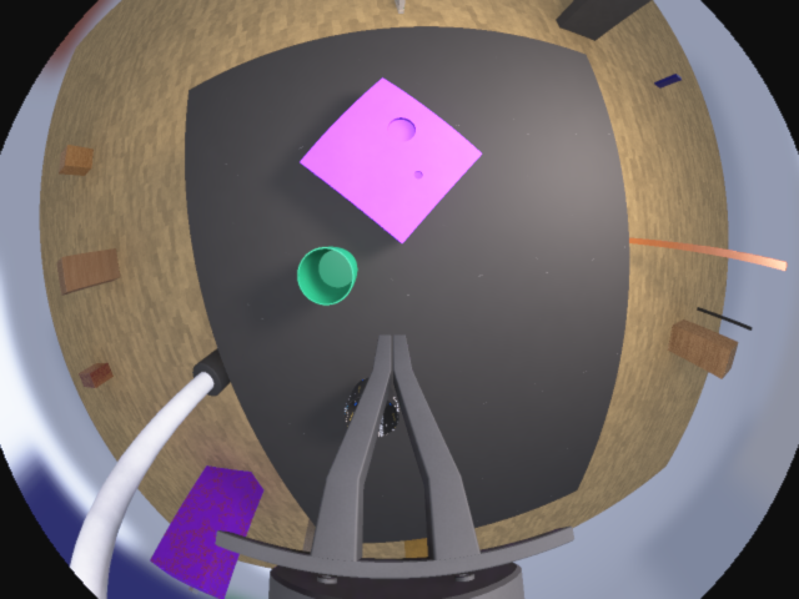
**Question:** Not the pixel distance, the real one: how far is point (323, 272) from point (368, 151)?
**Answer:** 224 millimetres

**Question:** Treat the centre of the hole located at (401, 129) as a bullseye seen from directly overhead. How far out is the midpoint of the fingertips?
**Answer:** 230 millimetres

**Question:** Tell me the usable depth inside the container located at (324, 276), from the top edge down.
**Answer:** 100 millimetres

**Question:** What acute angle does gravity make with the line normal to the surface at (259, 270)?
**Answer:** 0 deg

